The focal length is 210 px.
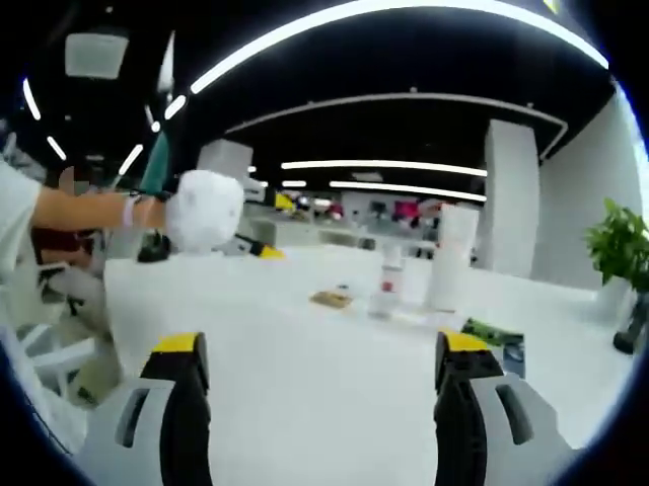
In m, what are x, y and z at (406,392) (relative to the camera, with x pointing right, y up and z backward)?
(0.078, -0.140, -0.154)

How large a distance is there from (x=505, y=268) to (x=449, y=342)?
2.807 m

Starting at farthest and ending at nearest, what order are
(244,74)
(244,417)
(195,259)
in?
(244,74) > (195,259) > (244,417)

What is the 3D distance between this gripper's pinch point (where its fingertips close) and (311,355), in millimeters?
110

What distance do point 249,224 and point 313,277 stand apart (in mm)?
3465

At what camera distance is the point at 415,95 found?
6.775 feet

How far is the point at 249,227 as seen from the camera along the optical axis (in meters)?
3.721

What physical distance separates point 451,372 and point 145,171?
0.911m

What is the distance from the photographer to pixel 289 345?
22.6 centimetres

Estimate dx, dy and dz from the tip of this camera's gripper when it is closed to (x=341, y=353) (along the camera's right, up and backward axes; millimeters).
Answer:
(10, -71, -93)

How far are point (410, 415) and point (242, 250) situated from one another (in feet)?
0.917

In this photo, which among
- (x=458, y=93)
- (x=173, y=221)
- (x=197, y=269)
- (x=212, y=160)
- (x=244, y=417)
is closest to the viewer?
(x=244, y=417)

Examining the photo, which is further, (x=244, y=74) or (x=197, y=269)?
(x=244, y=74)

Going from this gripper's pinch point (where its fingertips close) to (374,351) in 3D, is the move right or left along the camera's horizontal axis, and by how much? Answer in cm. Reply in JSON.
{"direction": "right", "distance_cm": 5.0}

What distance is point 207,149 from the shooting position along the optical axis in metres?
4.179

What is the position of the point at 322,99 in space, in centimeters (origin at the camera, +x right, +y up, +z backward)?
(0.4, 220.4, -279.8)

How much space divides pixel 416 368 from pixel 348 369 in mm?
77

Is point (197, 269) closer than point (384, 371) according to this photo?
No

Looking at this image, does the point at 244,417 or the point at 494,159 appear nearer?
the point at 244,417

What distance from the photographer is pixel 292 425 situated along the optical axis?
0.113 meters

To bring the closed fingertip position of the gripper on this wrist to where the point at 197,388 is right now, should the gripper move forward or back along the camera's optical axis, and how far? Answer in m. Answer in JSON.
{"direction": "back", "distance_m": 0.069}

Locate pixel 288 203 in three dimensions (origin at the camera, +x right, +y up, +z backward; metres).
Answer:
(-0.054, 0.063, -0.336)

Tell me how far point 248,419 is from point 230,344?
108mm

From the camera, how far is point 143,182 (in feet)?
1.829

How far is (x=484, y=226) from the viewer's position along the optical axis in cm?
235.6

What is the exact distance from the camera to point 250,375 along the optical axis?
0.535 feet

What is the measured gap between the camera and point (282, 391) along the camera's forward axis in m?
0.150
